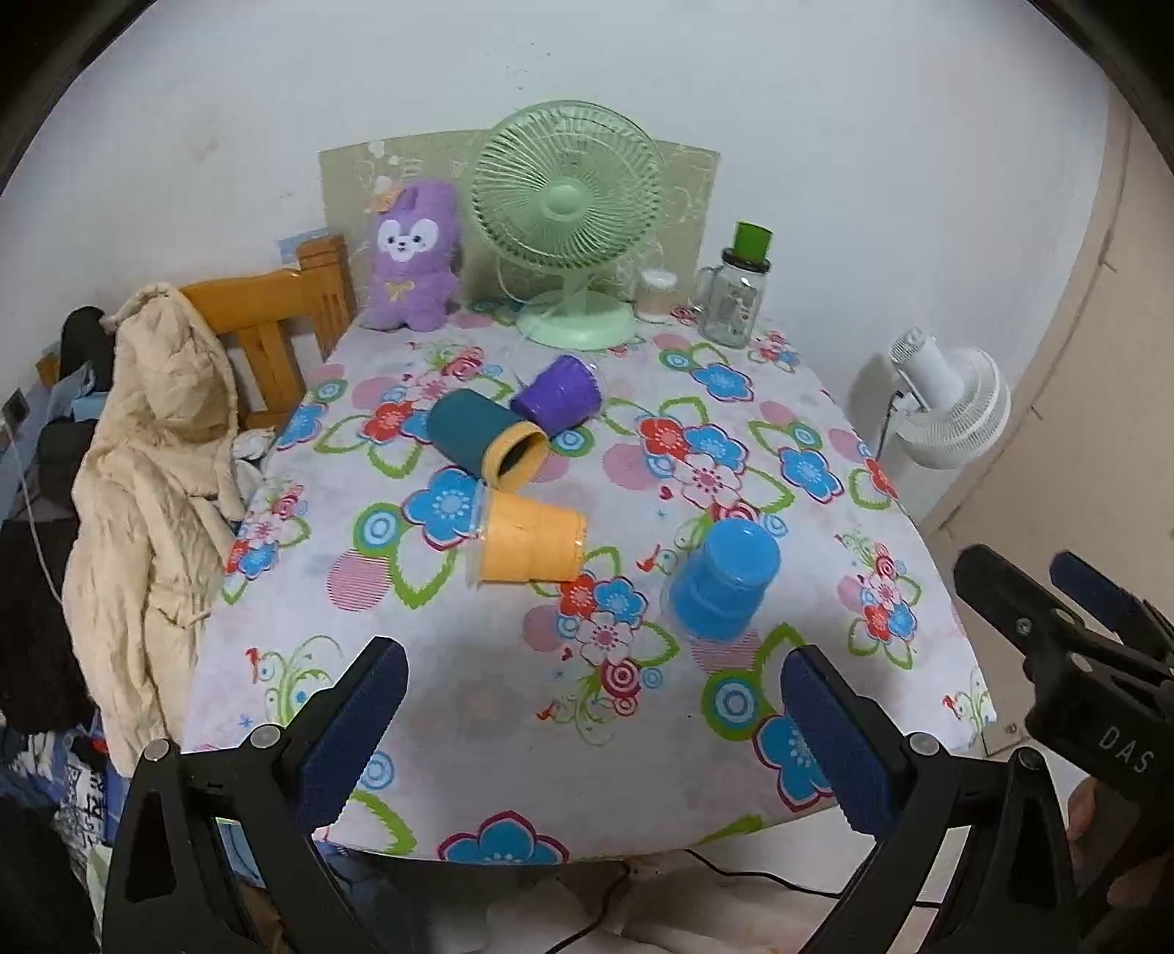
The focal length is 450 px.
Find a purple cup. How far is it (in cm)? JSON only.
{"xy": [558, 393], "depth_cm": 41.7}
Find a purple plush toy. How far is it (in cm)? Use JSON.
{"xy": [412, 257], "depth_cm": 51.1}
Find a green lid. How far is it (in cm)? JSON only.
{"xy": [752, 241], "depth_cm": 51.1}
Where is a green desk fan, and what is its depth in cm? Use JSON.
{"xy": [566, 221], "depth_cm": 40.5}
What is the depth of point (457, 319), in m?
0.618
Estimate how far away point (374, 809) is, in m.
0.219
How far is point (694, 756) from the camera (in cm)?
26.6
